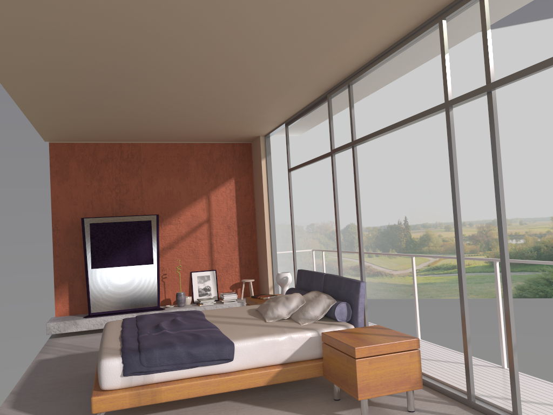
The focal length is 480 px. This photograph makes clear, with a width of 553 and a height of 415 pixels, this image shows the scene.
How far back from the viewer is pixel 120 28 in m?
3.84

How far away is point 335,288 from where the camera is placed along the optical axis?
498 centimetres

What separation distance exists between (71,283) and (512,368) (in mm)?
6807

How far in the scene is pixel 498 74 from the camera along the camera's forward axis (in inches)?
890

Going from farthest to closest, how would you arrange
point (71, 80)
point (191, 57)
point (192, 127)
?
1. point (192, 127)
2. point (71, 80)
3. point (191, 57)

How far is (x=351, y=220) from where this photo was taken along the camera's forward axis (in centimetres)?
2500

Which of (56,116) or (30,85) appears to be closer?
(30,85)

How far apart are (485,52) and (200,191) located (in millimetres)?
6015

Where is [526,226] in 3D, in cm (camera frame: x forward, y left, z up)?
(2203, -1149, -88)

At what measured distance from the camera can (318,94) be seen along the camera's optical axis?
6076 mm

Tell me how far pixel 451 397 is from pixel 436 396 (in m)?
0.12

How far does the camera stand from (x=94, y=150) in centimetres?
817

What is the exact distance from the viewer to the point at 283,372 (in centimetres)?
406

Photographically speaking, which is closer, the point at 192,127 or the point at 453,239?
the point at 192,127

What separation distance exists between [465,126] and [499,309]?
20.5 metres

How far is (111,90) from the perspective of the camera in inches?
214

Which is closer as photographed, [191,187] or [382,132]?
[382,132]

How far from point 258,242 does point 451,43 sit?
17.1 feet

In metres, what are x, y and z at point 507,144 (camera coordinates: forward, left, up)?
(22.39, -10.82, 2.97)

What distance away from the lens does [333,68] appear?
511 centimetres

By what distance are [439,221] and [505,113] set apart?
5906 mm

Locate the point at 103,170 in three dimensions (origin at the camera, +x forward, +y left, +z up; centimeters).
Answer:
(820, 295, 63)

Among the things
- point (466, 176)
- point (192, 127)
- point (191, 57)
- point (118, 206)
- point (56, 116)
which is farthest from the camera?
point (466, 176)
